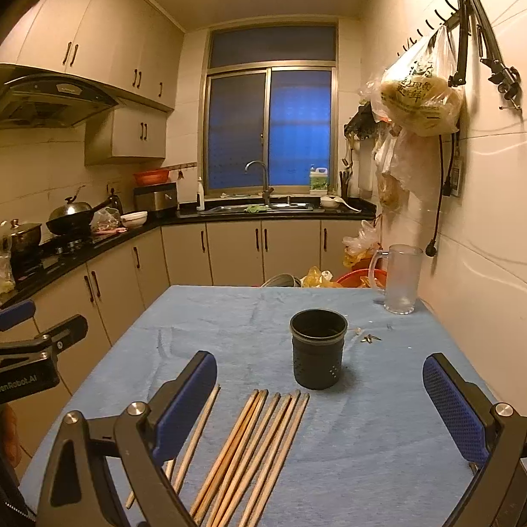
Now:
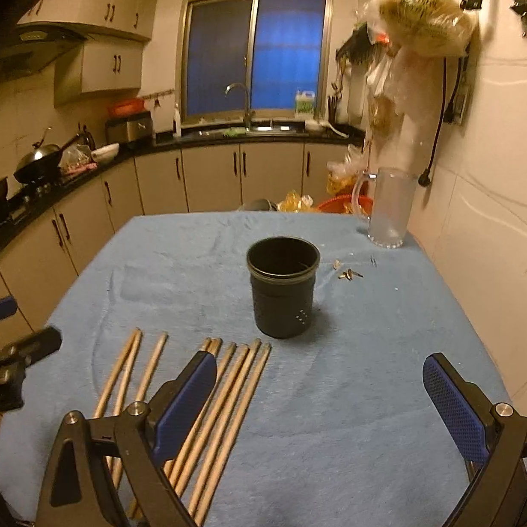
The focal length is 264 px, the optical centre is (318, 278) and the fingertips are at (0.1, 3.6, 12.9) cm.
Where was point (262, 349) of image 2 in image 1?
[302, 397]
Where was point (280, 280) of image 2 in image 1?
[317, 342]
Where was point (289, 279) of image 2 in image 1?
[324, 341]
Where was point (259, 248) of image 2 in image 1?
[299, 317]
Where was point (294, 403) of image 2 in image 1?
[330, 437]
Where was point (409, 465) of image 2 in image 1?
[426, 480]
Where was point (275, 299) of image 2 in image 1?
[314, 357]
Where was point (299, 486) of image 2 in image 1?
[338, 497]
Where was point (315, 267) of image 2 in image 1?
[343, 332]
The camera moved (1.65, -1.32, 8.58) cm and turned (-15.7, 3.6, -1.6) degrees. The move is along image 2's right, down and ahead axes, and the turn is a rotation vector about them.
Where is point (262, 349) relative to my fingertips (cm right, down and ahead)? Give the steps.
In image 1: (302, 397)
Lens distortion: too large to triangulate
Depth by eye: about 29.9 cm
Right of the camera: about -6.5 cm
Down from the camera: about 8.4 cm
Offset = (right, down, depth) - fingertips = (-6.5, 8.4, 29.9) - (0.1, 3.6, 12.9) = (-6.6, 4.8, 17.0) cm
Between the fingers? no
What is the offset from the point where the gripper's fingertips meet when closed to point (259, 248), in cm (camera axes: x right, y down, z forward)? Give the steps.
In image 1: (299, 317)
Lens distortion: too large to triangulate
Depth by eye: about 29.9 cm
Right of the camera: about -6.8 cm
Down from the camera: about -3.5 cm
Offset = (right, down, depth) - fingertips = (-6.8, -3.5, 29.9) - (0.1, 3.6, 12.9) = (-6.9, -7.1, 17.0) cm
Between the fingers? no
